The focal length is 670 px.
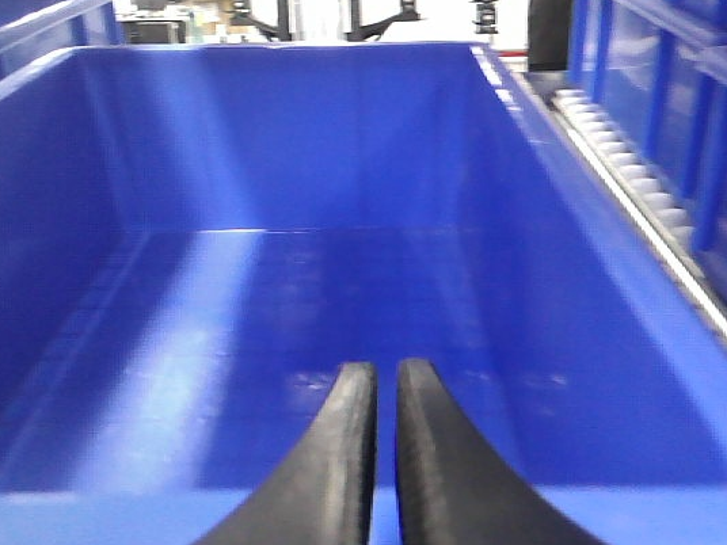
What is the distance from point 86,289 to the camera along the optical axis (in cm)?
54.7

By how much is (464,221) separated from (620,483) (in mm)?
360

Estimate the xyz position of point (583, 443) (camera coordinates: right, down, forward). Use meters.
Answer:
(0.088, 0.069, 0.272)

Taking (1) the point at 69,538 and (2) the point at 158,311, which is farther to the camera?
(2) the point at 158,311

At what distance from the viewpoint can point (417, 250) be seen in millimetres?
588

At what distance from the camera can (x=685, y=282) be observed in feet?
1.794

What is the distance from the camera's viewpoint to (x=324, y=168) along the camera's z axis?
0.596 m

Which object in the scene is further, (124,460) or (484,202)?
(484,202)

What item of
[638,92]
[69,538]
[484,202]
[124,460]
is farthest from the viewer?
[638,92]

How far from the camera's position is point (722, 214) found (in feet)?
1.775

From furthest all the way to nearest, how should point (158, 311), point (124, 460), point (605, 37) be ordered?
point (605, 37) > point (158, 311) > point (124, 460)

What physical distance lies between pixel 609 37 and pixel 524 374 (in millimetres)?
629

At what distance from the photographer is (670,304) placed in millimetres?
218

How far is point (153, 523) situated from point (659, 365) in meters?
0.145

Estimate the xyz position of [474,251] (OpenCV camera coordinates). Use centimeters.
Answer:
(8.7, -1.7, 52.7)

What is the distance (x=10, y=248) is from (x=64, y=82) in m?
0.156

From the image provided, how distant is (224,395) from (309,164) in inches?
9.43

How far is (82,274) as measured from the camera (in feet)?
1.771

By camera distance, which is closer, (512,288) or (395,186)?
(512,288)

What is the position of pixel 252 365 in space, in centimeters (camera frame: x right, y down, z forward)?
(-7.5, 6.3, 46.0)

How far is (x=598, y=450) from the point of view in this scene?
25.3 centimetres

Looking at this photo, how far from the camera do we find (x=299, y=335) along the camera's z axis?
48.7cm

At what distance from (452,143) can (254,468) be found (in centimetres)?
32.8
